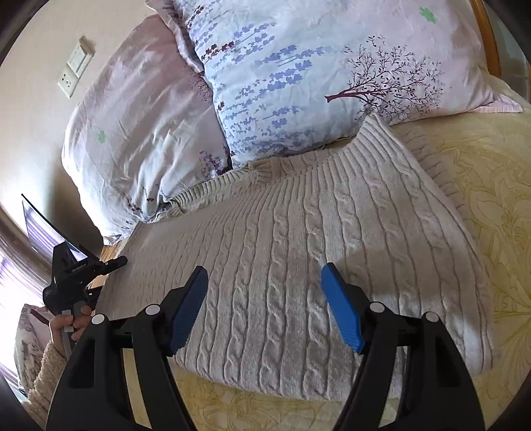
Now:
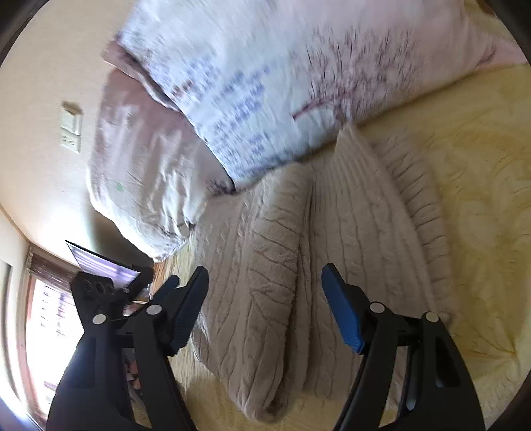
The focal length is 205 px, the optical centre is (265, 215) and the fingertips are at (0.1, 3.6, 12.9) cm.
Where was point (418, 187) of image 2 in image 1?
[437, 170]
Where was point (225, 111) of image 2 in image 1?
[260, 76]
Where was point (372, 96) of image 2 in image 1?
[399, 102]
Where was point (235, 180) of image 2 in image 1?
[235, 155]
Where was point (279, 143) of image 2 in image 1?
[305, 120]
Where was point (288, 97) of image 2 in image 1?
[329, 80]
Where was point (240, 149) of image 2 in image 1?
[259, 118]
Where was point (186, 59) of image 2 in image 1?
[239, 21]
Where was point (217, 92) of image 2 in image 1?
[262, 56]
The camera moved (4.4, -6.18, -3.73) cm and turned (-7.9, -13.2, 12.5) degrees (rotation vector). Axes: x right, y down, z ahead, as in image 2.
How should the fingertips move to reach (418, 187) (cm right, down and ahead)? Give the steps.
Same point in image 1: (437, 170)
Lens distortion: too large to triangulate
Estimated depth ≈ 11.9 cm
Right of the camera ≈ 11.4 cm
Down from the camera ≈ -2.1 cm
From the fingertips = (right, down, depth) - fingertips = (11.4, -2.1, 11.9) - (0.1, 3.6, 12.9) = (11.3, -5.7, -1.0) cm
Would closing now pinch that exact spot? no
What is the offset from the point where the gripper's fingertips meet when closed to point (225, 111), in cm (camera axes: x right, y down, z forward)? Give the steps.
Same point in image 1: (260, 76)
Lens distortion: too large to triangulate
Estimated depth ≈ 20.5 cm
Right of the camera ≈ -4.4 cm
Down from the camera ≈ -11.6 cm
From the fingertips = (right, down, depth) - fingertips = (-4.4, -11.6, 20.5) - (0.1, 3.6, 12.9) = (-4.5, -15.2, 7.6) cm
Would closing now pinch that exact spot? no
